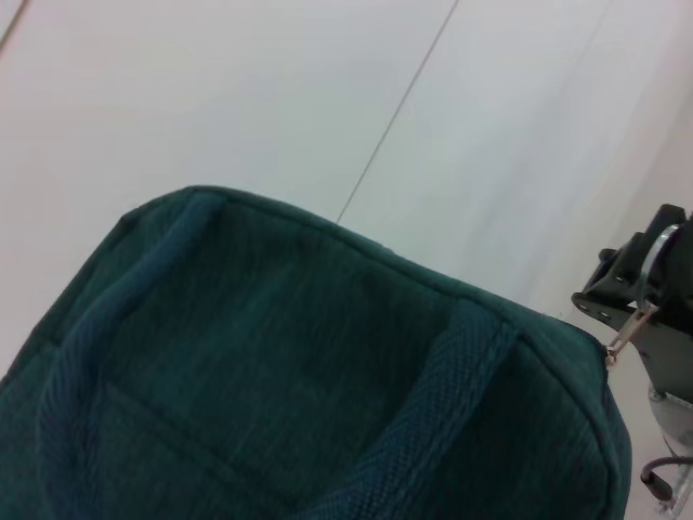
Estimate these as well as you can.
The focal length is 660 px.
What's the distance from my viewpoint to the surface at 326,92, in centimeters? 58.9
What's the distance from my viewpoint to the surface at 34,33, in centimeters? 37.8
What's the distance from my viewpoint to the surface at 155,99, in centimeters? 45.7
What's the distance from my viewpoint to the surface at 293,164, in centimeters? 59.3
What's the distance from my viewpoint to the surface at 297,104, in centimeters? 56.6
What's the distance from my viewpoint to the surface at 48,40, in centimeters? 38.7
